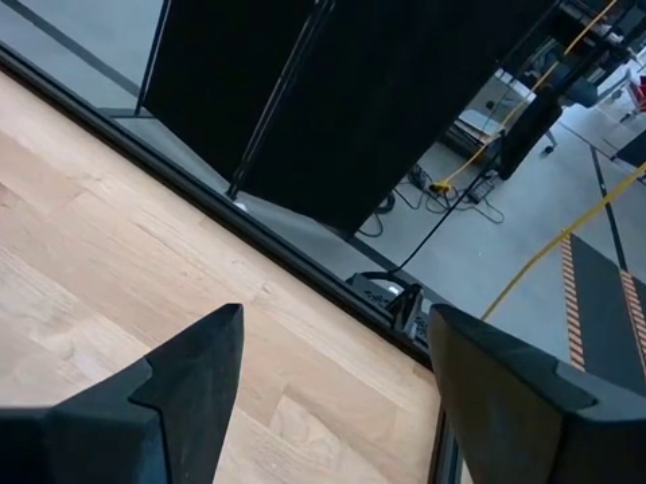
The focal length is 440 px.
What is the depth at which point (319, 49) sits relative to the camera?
4.226 feet

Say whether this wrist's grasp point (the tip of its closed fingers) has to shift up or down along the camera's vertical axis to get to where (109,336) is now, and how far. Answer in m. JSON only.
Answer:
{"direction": "down", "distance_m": 0.057}

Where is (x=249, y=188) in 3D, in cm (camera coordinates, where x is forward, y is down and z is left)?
(170.9, -21.0, 29.5)

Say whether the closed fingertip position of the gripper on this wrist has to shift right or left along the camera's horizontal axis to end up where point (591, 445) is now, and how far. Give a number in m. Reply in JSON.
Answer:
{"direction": "right", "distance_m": 0.030}

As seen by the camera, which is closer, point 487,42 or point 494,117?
point 487,42

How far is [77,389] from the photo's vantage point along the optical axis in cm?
30.4

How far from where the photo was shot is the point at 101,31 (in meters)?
1.962

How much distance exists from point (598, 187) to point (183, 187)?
4523 mm

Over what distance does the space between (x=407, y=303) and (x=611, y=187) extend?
468.7 centimetres

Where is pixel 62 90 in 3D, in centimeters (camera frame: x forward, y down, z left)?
(44.7, -16.3, 28.1)

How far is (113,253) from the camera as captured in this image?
0.384m

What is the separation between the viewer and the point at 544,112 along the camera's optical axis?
2.794 metres

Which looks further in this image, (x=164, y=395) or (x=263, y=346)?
(x=263, y=346)

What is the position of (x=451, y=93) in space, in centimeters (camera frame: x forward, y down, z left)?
(137.4, -46.2, -39.5)

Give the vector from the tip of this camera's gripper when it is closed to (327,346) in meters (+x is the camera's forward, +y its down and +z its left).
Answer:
(0.329, 0.086, 0.000)

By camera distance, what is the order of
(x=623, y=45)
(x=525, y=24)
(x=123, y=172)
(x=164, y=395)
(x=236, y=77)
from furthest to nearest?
(x=623, y=45) > (x=236, y=77) > (x=525, y=24) > (x=123, y=172) > (x=164, y=395)

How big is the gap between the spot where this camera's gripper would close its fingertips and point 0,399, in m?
0.291

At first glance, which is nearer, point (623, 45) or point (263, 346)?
point (263, 346)

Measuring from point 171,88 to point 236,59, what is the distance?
0.362m

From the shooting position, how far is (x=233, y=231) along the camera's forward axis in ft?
1.535

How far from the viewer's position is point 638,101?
5470 millimetres

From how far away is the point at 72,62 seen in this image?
1736mm

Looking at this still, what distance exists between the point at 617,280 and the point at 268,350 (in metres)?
3.298

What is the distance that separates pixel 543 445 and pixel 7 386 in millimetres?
338

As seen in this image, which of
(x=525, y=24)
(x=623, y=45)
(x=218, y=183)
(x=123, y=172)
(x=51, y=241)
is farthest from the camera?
(x=623, y=45)

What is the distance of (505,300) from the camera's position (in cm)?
222.5

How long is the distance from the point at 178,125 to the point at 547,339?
78.15 inches
